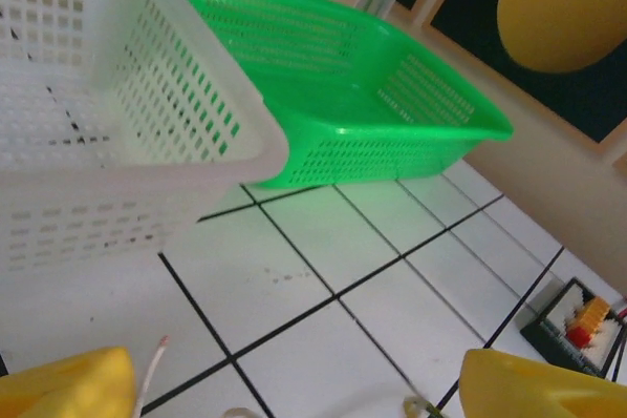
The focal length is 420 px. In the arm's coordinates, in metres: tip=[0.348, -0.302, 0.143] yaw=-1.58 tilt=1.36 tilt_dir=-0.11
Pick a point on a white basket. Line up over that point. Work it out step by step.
White basket: pixel (108, 119)
Going straight down, the gripper lands: below the image
Gap right in the image ~ -0.108 m
Gap up in the image ~ 0.255 m
Image right, in the arm's axes = (cos(yaw), sin(yaw)) = (cos(-1.58), sin(-1.58)) = (-0.009, -1.000)
Image up, in the arm's axes = (-sin(yaw), cos(yaw)) = (1.000, -0.009)
Move = gap right * image right + gap up * image up = -0.108 * (-0.009, -1.000) + 0.255 * (1.000, -0.009) = (0.256, 0.106) m
New position = tip + move = (0.348, -0.302) + (0.256, 0.106) = (0.604, -0.196) m
Length of the move = sqrt(0.256**2 + 0.106**2) = 0.277 m
Lined up to begin with (within 0.02 m)? 0.277 >= 0.02, so no
